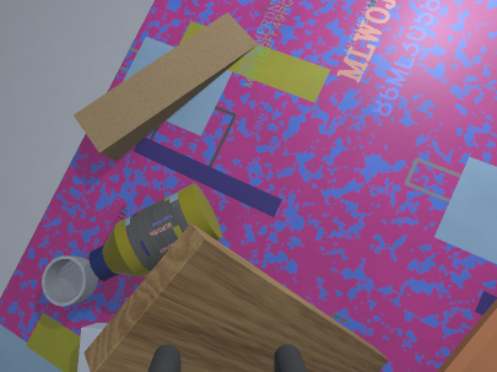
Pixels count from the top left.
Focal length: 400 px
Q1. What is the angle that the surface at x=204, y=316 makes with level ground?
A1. 55 deg.

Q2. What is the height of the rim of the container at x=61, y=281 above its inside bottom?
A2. 2.0 cm.

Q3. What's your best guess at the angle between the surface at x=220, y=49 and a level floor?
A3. 11 deg.

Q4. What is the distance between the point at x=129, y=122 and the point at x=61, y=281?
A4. 16.9 cm.

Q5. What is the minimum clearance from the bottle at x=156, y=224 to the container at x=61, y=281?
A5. 1.5 cm.

